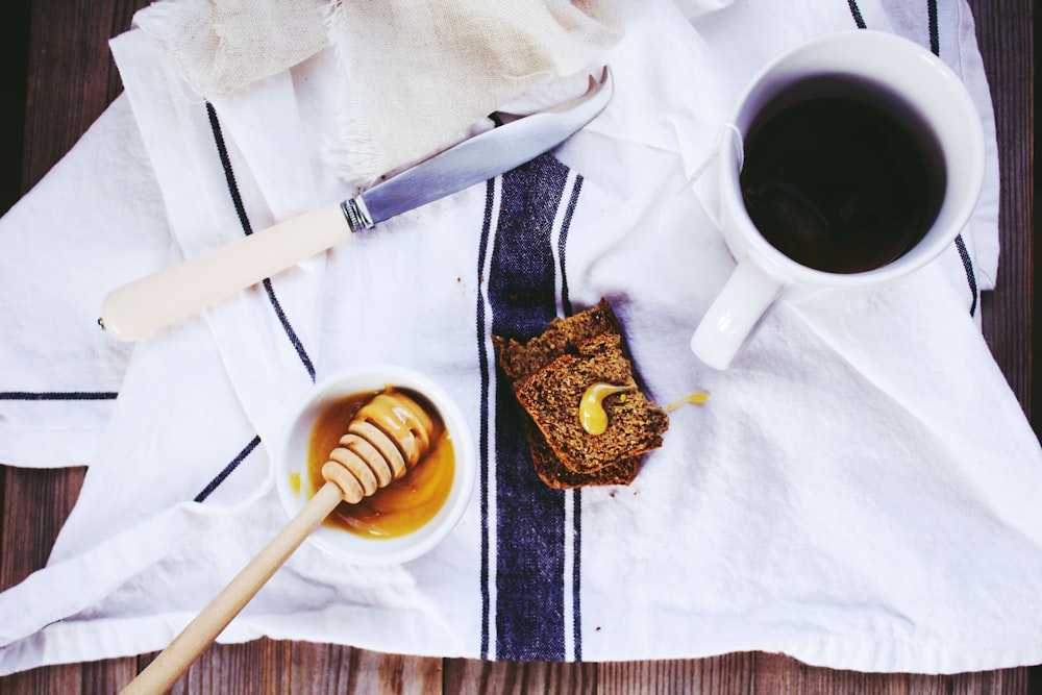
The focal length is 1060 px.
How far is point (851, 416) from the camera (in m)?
0.422
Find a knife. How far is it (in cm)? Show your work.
Location: (341, 217)
Edges: (103, 325), (612, 88)
Apparent span = √((612 − 103)² + (325 − 88)²) = 561 px
Real span ≈ 21.5 cm
Distance from the camera = focal length × real span / apparent span = 1060 × 21.5 / 561 = 40.6 cm
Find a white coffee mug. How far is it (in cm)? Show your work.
Location: (875, 77)
Edges: (694, 352), (935, 58)
Apparent span = √((935 − 694)² + (352 − 58)²) = 380 px
Real span ≈ 12.3 cm
Distance from the camera = focal length × real span / apparent span = 1060 × 12.3 / 380 = 34.3 cm
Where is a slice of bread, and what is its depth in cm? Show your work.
Location: (562, 393)
Edges: (551, 322), (612, 482)
Apparent span = √((612 − 551)² + (482 − 322)²) = 171 px
Real span ≈ 6.5 cm
Distance from the camera = focal length × real span / apparent span = 1060 × 6.5 / 171 = 40.3 cm
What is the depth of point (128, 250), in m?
0.433
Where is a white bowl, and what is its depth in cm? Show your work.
Location: (305, 488)
Edges: (307, 396), (445, 536)
Apparent span = √((445 − 307)² + (536 − 396)²) = 197 px
Real span ≈ 7.1 cm
Distance from the camera = focal length × real span / apparent span = 1060 × 7.1 / 197 = 38.2 cm
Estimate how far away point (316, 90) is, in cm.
42.6
